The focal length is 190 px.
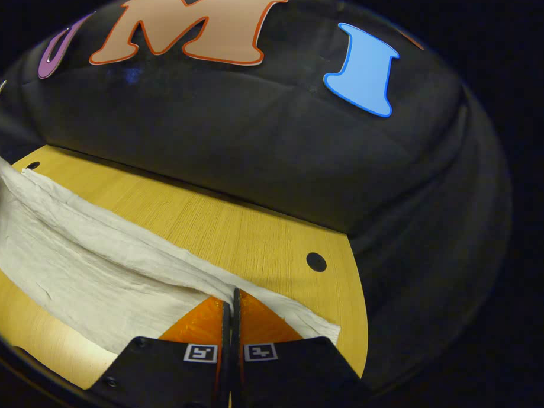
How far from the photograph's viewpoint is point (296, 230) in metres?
0.47

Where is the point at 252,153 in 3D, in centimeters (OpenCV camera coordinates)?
(-3.6, -11.4, 36.5)

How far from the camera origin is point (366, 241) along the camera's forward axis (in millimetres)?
549

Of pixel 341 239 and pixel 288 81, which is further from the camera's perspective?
pixel 341 239

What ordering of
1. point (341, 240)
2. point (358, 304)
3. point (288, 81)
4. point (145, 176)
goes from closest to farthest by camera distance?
point (288, 81)
point (358, 304)
point (145, 176)
point (341, 240)

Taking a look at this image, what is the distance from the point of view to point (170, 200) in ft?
1.27

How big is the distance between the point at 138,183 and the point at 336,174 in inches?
18.65

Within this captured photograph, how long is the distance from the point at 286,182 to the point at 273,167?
50mm

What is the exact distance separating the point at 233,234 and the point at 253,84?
13.37 inches

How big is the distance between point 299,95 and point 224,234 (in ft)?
1.13

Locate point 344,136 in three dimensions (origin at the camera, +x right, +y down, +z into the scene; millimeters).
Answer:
(156, -154, 348)

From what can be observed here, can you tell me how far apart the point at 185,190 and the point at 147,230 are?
18.0 centimetres

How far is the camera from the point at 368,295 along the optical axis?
1.876 ft

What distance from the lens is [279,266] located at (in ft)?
1.18

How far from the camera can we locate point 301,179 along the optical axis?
406mm

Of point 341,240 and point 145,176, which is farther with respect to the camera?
point 341,240

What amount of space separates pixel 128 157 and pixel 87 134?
0.16 metres

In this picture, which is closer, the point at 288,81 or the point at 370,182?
the point at 288,81

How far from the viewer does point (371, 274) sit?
600mm

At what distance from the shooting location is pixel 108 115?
0.26m

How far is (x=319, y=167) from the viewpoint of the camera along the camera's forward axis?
0.39 meters

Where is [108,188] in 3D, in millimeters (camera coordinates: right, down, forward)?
(-388, -51, 330)

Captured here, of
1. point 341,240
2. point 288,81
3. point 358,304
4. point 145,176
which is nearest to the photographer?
point 288,81
